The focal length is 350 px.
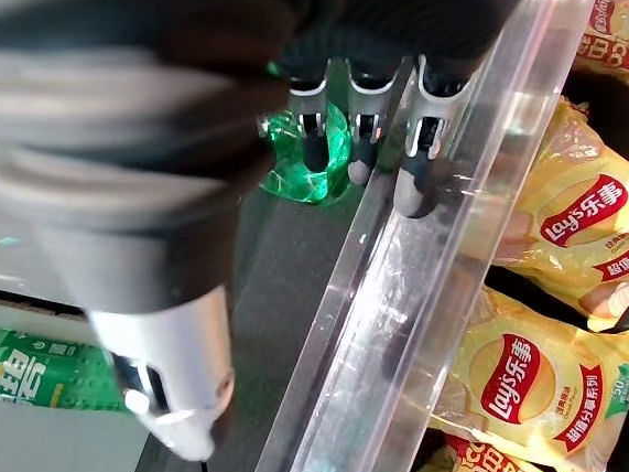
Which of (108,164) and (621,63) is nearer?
(108,164)

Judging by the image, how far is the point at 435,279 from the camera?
0.463 ft

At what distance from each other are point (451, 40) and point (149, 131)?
6.9cm

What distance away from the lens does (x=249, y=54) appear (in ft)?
0.166

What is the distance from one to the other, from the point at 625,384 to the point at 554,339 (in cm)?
5.8

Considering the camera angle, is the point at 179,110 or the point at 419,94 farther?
the point at 419,94

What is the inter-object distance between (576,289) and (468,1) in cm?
33.0

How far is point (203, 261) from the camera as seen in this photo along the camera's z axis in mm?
60

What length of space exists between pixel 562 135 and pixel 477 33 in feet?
0.936

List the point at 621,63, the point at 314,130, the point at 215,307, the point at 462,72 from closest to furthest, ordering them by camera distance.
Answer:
the point at 215,307, the point at 462,72, the point at 314,130, the point at 621,63

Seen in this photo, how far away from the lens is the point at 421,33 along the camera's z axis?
0.074 metres

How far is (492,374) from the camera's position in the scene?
0.913 ft

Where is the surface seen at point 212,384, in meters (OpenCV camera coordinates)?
(-0.022, 0.032, 0.074)

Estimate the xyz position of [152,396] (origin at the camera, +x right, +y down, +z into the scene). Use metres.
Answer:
(-0.033, 0.032, 0.069)

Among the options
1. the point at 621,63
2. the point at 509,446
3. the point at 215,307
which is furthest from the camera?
the point at 621,63

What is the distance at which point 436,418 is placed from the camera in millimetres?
282

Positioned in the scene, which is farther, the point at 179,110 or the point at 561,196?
the point at 561,196

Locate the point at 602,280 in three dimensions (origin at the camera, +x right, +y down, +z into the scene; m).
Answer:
(0.250, 0.039, 0.303)

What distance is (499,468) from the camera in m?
0.270

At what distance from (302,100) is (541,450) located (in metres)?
0.302

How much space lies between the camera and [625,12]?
39.4 centimetres

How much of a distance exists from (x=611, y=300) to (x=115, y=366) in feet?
1.266

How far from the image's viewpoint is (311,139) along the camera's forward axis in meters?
0.168
